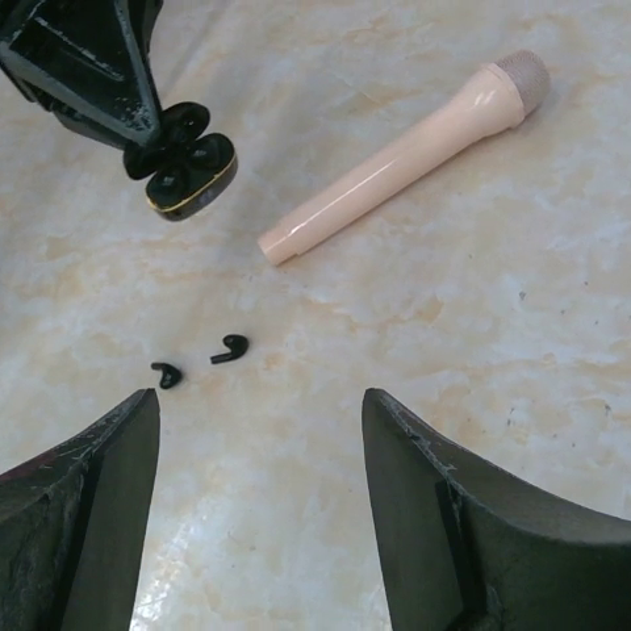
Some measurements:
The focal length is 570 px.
Aligning the TCP with the tiny black earbud at (235, 342) requires a shift to the left.
The separation between the fingertips and the pink microphone-shaped stick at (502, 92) measures 33.3 cm.
The fingertips would come level with the tiny black earbud at (235, 342) after a forward move of 16.8 cm.
